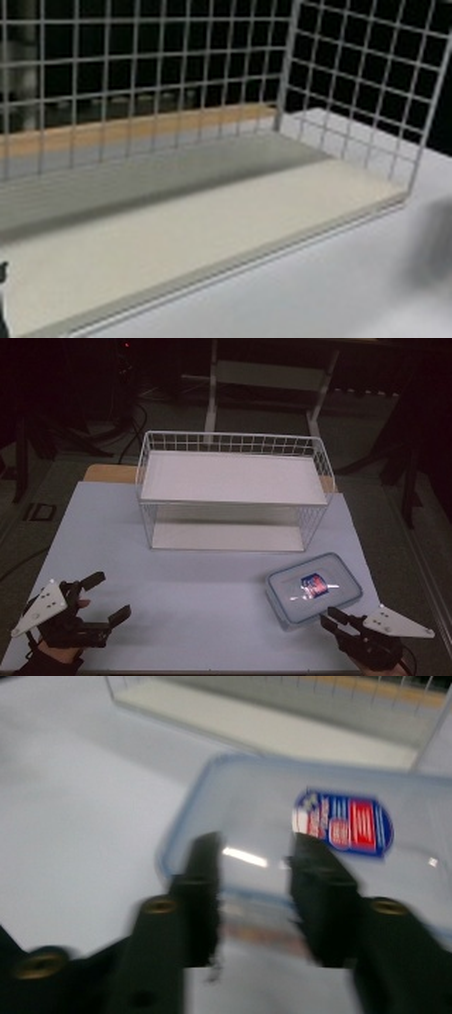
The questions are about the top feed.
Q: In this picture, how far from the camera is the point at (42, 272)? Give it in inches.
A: ~13.3 inches
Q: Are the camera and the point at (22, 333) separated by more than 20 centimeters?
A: yes
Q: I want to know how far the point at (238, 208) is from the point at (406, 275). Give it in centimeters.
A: ~12.6 centimeters
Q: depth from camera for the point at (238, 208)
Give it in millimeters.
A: ~450 millimeters
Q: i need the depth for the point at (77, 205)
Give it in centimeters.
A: ~41.8 centimeters
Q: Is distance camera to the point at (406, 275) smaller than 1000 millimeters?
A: yes
